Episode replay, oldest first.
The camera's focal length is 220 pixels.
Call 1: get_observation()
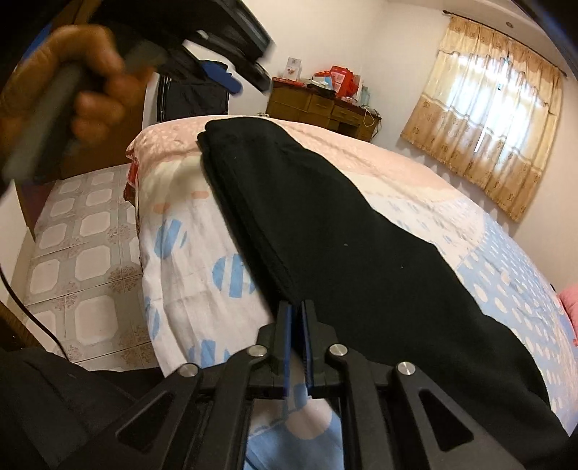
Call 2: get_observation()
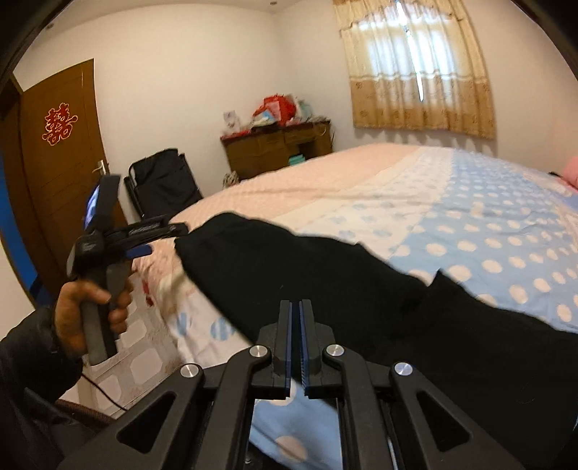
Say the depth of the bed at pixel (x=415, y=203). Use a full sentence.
In this image, the depth of the bed at pixel (x=415, y=203) is roughly 38.7 cm.
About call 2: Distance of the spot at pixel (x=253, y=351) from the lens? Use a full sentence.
From the lens, the spot at pixel (x=253, y=351) is about 7.6 cm away.
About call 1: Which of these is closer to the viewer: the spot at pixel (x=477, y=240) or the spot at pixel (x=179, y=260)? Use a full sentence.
Between the spot at pixel (x=477, y=240) and the spot at pixel (x=179, y=260), the lens is nearest to the spot at pixel (x=179, y=260).
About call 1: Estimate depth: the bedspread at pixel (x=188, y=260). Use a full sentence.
The range from the camera to the bedspread at pixel (x=188, y=260) is 11.3 cm.
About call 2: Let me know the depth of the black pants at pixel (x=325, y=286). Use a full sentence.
Looking through the camera, the black pants at pixel (x=325, y=286) are about 22.6 cm away.
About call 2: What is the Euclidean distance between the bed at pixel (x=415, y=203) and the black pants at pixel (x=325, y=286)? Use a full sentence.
The distance of the bed at pixel (x=415, y=203) from the black pants at pixel (x=325, y=286) is about 29.8 cm.
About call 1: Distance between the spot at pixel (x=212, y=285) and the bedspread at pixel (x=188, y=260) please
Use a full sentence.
The distance separating the spot at pixel (x=212, y=285) and the bedspread at pixel (x=188, y=260) is roughly 2.1 cm.
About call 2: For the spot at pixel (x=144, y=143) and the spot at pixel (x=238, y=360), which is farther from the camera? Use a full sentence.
Checking the spot at pixel (x=144, y=143) against the spot at pixel (x=238, y=360), the farther from the camera turns out to be the spot at pixel (x=144, y=143).
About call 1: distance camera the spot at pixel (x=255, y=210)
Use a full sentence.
The camera sees the spot at pixel (x=255, y=210) at a depth of 13.8 cm.
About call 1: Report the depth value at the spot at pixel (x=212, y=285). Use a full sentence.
The camera sees the spot at pixel (x=212, y=285) at a depth of 10.8 cm.
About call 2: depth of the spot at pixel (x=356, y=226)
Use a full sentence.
The estimated depth of the spot at pixel (x=356, y=226) from the camera is 34.4 cm.
